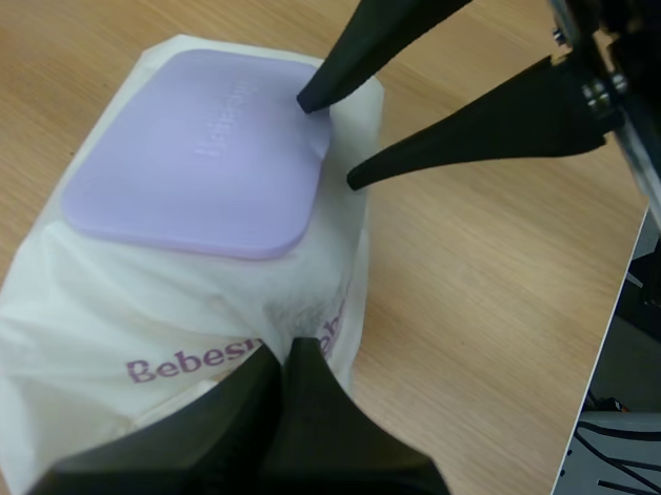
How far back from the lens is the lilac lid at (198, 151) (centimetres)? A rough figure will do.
13 centimetres, roughly.
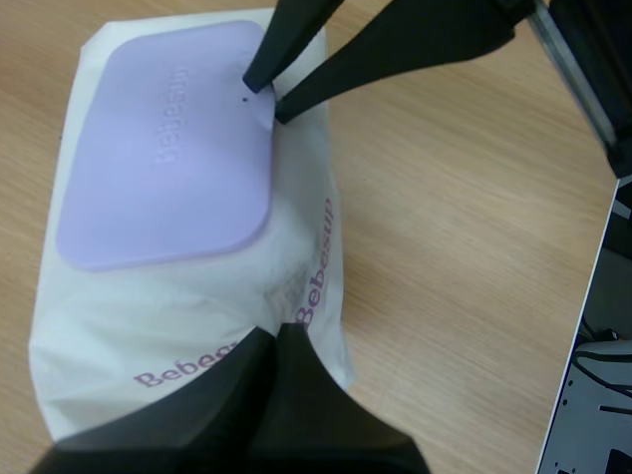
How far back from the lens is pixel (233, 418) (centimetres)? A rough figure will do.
7 centimetres, roughly.
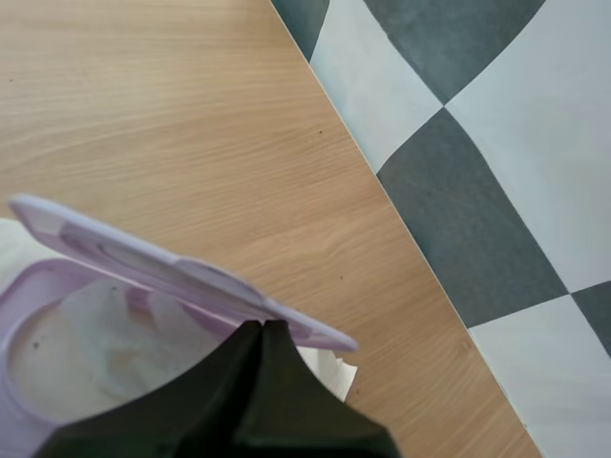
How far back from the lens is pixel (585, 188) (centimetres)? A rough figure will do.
20 centimetres, roughly.
